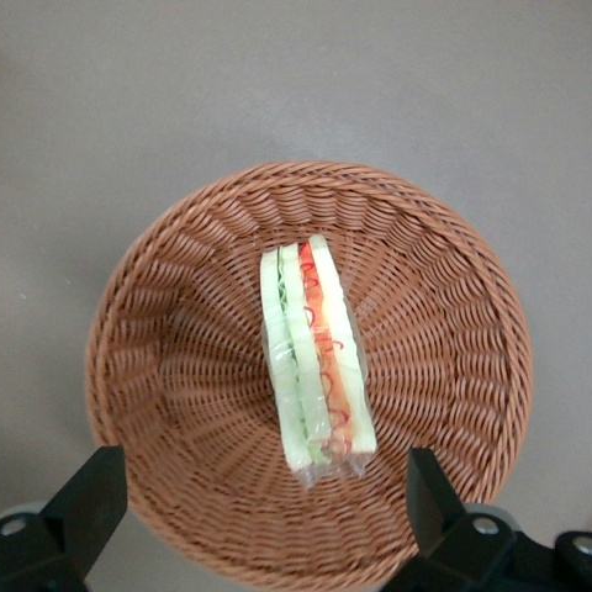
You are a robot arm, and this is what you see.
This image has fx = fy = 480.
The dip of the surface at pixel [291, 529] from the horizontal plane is 50 deg.
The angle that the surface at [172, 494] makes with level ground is 54 deg.
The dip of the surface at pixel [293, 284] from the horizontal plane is 49 deg.
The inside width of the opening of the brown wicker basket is 27 cm.
